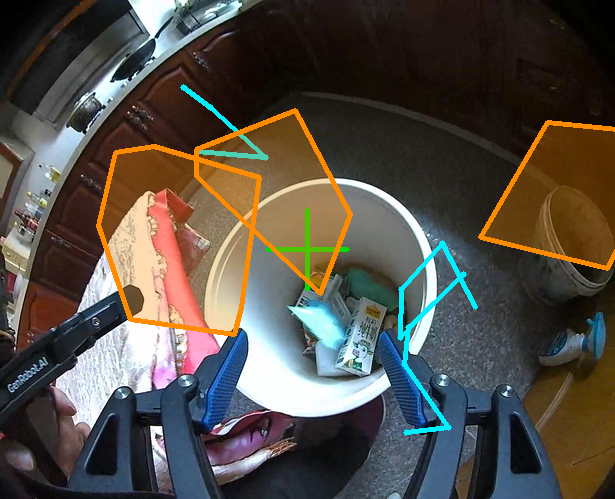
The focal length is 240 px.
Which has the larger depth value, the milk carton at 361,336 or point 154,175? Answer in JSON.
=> {"result": "point 154,175"}
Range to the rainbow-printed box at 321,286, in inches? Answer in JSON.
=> {"result_in": 17.1}
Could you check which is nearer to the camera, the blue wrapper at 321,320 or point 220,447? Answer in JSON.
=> {"result": "point 220,447"}
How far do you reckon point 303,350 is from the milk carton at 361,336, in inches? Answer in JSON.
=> {"result_in": 4.9}
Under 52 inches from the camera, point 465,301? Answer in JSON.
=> {"result": true}
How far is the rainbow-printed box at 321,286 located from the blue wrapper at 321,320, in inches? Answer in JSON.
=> {"result_in": 2.6}
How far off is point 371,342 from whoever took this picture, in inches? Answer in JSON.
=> {"result_in": 14.0}
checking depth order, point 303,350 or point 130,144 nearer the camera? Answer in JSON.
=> {"result": "point 303,350"}
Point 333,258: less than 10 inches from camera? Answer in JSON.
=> {"result": false}
